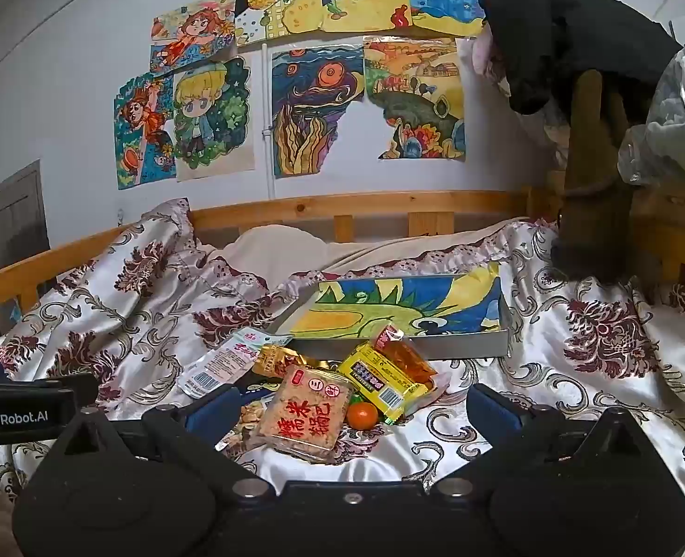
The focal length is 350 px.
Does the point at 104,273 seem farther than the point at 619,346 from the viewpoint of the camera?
Yes

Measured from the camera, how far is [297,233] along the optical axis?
0.856 m

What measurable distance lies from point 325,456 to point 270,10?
1.082 m

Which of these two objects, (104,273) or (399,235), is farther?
(399,235)

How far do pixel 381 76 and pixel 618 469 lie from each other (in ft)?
3.243

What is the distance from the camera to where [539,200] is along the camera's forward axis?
79.8cm

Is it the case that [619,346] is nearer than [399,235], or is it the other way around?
[619,346]

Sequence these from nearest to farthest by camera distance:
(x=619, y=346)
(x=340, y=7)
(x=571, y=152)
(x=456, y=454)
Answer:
(x=456, y=454) < (x=619, y=346) < (x=571, y=152) < (x=340, y=7)

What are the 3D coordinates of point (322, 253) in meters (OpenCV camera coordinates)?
(-0.048, -0.060, 0.828)

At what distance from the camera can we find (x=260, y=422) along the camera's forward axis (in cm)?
32.7

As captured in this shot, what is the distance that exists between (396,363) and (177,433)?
352 millimetres

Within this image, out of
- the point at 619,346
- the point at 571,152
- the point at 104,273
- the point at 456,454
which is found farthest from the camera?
the point at 104,273

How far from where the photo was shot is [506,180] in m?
0.878

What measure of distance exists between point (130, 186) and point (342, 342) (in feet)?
3.136

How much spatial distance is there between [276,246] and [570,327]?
0.651 metres

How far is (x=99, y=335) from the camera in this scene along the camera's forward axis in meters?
0.433

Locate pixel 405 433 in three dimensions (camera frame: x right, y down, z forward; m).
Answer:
(0.063, 0.155, 0.323)

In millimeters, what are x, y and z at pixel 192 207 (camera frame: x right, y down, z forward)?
(-451, -221, 976)

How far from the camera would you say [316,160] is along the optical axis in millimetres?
917

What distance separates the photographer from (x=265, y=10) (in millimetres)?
780

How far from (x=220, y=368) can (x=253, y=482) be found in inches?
16.14

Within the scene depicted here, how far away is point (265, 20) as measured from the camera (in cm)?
79.0

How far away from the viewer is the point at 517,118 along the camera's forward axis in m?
0.823
